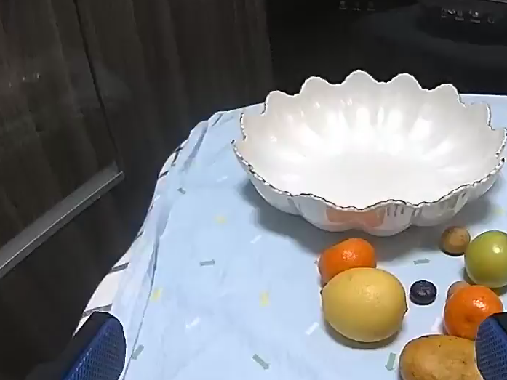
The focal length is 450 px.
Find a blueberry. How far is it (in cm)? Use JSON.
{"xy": [424, 292], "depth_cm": 33.8}
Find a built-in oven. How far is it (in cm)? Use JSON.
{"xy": [481, 23], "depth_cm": 65.5}
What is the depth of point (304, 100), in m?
0.55
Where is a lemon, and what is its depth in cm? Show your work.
Location: (364, 301)
Edges: (322, 305), (406, 305)
Size in the image = 406 − 322 = 84 px
Physical size ≈ 5.8 cm
Distance from the camera = focal length × physical size / size in the image = 450 × 5.8 / 84 = 31.1 cm
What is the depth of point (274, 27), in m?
0.86
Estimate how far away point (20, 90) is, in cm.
48.7
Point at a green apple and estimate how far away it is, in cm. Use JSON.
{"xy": [493, 259], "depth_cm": 32.3}
